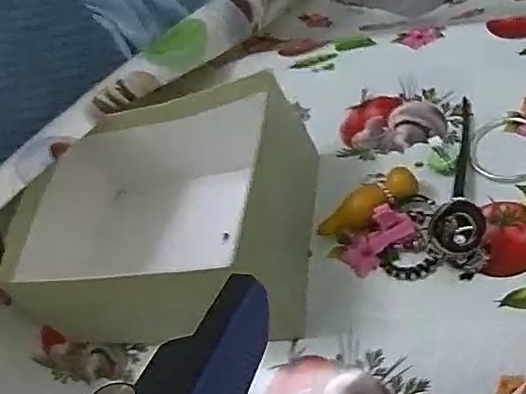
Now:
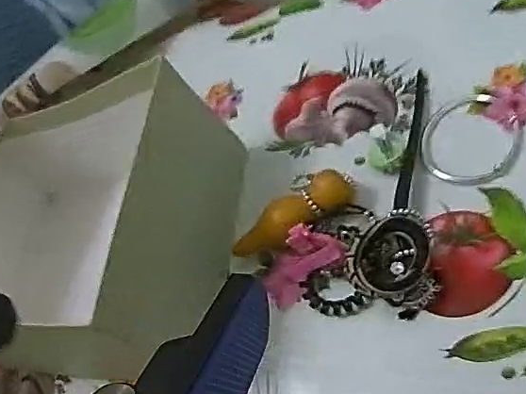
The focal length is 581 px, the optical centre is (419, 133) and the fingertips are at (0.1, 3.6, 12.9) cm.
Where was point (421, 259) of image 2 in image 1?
[479, 232]
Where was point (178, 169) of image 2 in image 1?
[280, 160]
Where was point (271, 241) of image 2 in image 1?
[350, 223]
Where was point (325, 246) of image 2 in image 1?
[402, 222]
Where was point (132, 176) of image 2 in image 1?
[256, 159]
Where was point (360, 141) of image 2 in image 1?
[419, 150]
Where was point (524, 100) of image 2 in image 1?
out of view
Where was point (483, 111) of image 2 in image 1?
[516, 129]
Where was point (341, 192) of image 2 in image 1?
[410, 185]
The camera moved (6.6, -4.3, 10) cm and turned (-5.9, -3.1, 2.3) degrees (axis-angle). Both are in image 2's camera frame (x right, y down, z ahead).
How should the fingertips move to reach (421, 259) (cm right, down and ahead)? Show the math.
In image 1: (479, 232)
Lens distortion: small
Without the rotation = (479, 232) rotated by (5.9, 3.1, -2.3) degrees = (513, 169)
Parallax in x = 513 - 421 = 92 px
Pixels from centre = 513 - 419 = 94 px
Depth = (focal length * move right - pixels from centre * move ahead) / parallax = (581 * 6.6 - 94 * 10) / 92 = (3834.6 - 940) / 92 = 2894.6 / 92 = 31.5 cm
Right of the camera = (x - centre x) * depth / focal length = (421 - 419) * 31.5 / 581 = 0.1 cm
Down from the camera = (y - centre y) * depth / focal length = (259 - 133) * 31.5 / 581 = 6.8 cm
From the fingertips = (right, down, depth) - fingertips = (0.1, 6.8, 31.5) - (0.1, 3.6, 12.9) = (0.0, 3.2, 18.6) cm
If I closed now, would that point be between the fingertips? no
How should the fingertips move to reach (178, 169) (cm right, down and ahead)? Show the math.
In image 1: (280, 160)
Lens distortion: too large to triangulate
Depth by eye ≈ 32.8 cm
Right of the camera ≈ -14.5 cm
Down from the camera ≈ 2.2 cm
From the fingertips = (right, down, depth) - fingertips = (-14.5, 2.2, 32.8) - (0.1, 3.6, 12.9) = (-14.6, -1.4, 19.9) cm
If I closed now, would that point be between the fingertips? no
